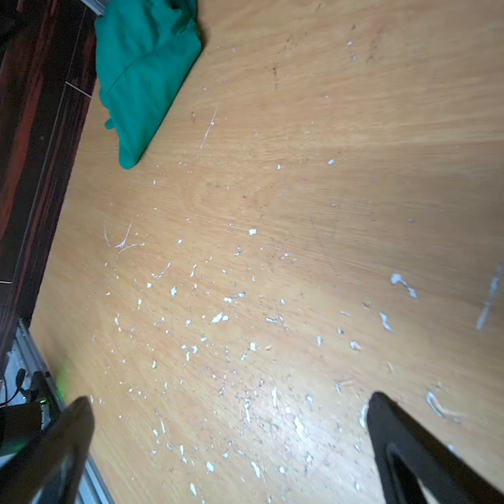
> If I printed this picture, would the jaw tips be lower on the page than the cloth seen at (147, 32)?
Yes.
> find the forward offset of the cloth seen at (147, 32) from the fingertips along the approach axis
365 mm in the pointing direction.
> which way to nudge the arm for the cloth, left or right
I'd say left.
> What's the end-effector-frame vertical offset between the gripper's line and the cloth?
About 154 mm up.
